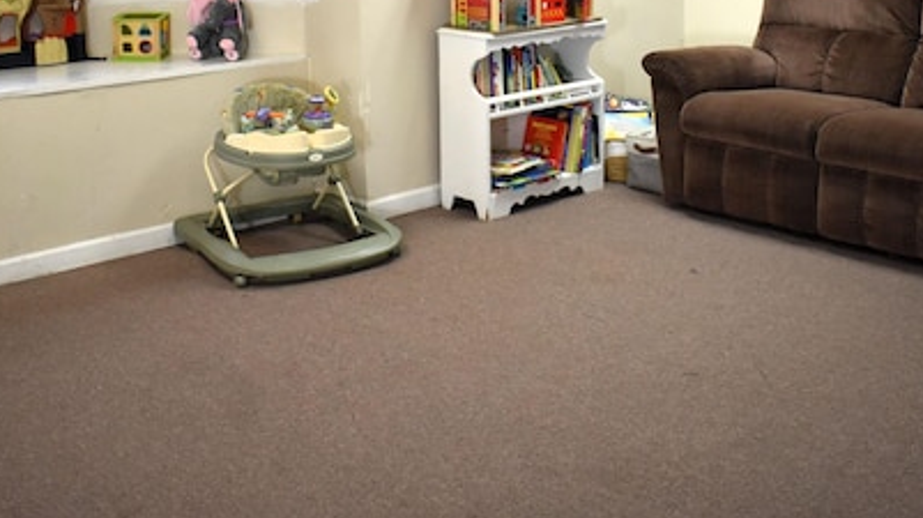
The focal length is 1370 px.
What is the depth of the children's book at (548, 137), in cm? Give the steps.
Edges: (554, 110), (554, 169)
Actual size ≈ 25.7 cm
Apparent size = 169 - 110 = 59 px
Distance = focal length · actual size / apparent size = 1370 · 25.7 / 59 = 596.8 cm
